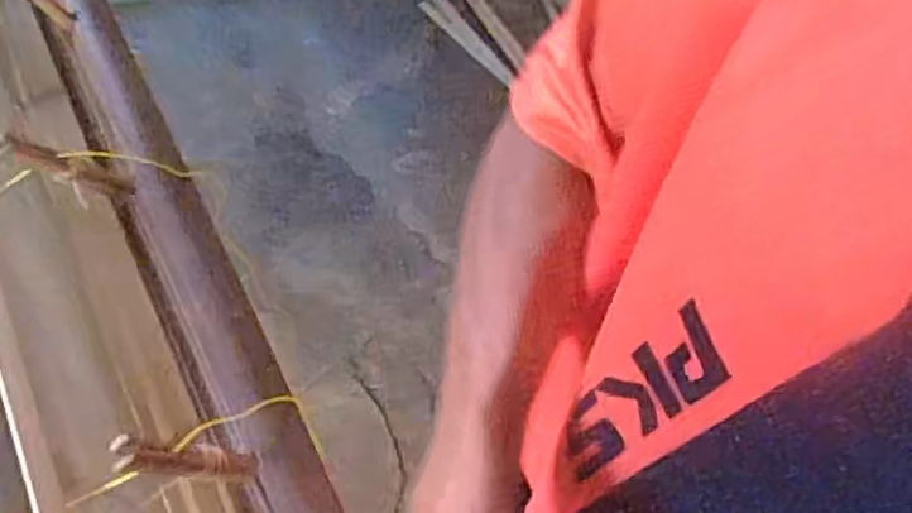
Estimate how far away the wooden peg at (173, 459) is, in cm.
37.5
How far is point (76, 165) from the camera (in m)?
0.453
